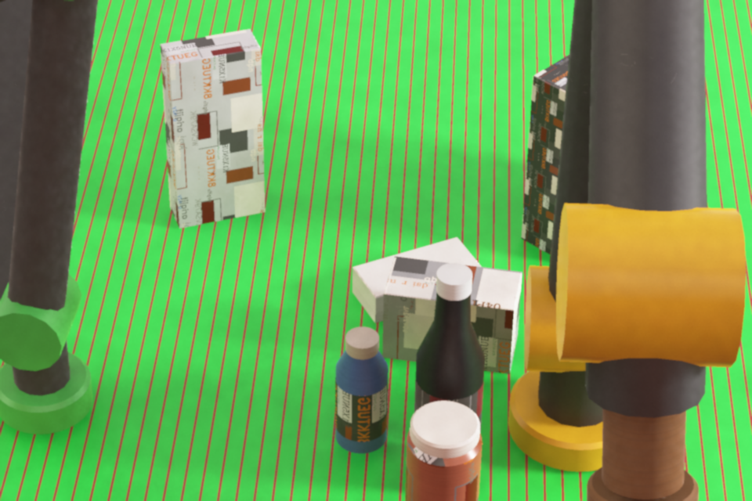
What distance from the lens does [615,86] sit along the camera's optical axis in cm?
125.7

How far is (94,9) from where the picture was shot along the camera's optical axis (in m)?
1.64

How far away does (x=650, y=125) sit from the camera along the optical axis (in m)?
1.23

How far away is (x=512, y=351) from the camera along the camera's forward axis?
6.463ft

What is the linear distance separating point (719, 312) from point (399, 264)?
0.82 metres

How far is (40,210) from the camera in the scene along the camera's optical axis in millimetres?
1749

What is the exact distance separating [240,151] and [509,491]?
49.1 centimetres

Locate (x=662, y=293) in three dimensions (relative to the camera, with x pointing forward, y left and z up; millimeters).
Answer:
(1170, -164, -24)

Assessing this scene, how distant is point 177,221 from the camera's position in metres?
2.15

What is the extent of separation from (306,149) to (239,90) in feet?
0.70

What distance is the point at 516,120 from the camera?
2.31 meters

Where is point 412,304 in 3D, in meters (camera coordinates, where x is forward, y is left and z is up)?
(1.938, -0.035, -0.051)

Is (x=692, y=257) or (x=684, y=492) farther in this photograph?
(x=684, y=492)

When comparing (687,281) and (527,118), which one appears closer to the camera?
(687,281)

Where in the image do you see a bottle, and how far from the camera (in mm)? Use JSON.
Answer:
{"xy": [361, 393], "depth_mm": 1835}

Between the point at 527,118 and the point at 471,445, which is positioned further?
the point at 527,118

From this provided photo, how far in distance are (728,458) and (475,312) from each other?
10.65 inches

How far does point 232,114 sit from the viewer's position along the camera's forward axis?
6.819 feet
